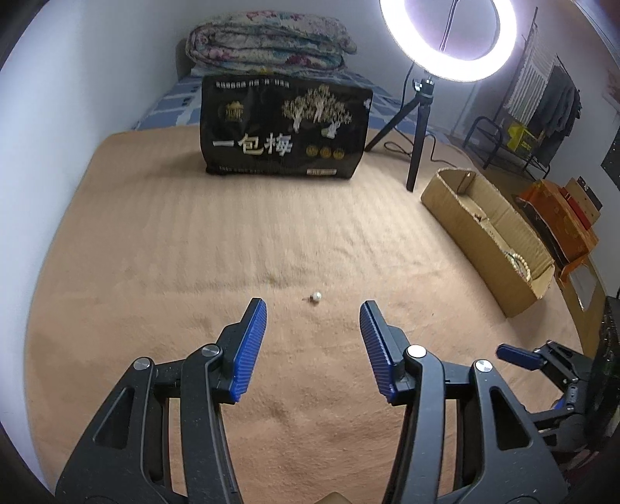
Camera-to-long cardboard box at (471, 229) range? around 28.9 cm
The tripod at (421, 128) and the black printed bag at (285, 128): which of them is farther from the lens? the tripod
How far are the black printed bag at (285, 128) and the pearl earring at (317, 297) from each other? around 22.8 cm
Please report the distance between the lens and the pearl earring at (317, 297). around 23.3 cm
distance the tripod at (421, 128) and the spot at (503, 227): around 25.7 cm
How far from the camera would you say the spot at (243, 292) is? around 22.3 cm
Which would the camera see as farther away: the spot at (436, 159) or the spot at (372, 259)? the spot at (436, 159)
